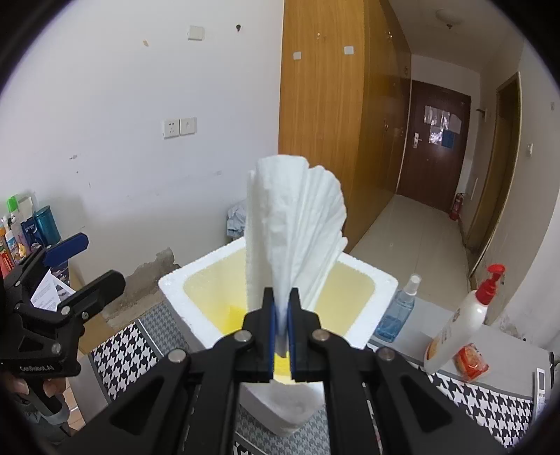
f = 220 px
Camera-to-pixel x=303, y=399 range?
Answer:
0.3 feet
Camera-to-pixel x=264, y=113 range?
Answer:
4.0 feet
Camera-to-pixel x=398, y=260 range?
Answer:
5.6 feet
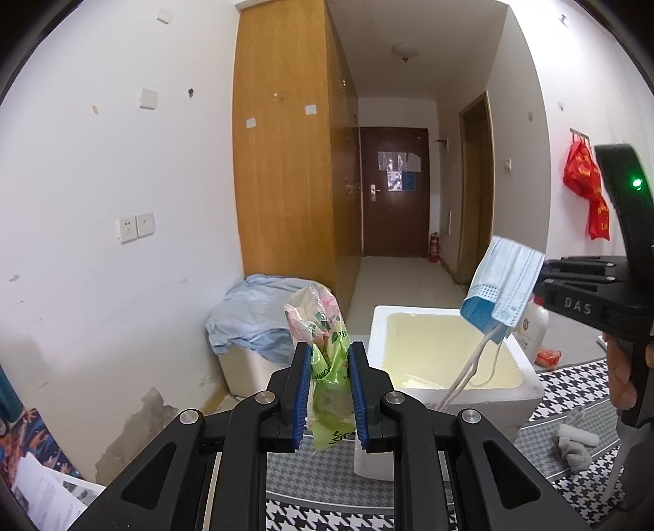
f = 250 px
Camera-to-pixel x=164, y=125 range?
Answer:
2.4 feet
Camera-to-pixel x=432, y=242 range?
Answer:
11.5 feet
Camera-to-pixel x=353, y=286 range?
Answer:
8.6 feet
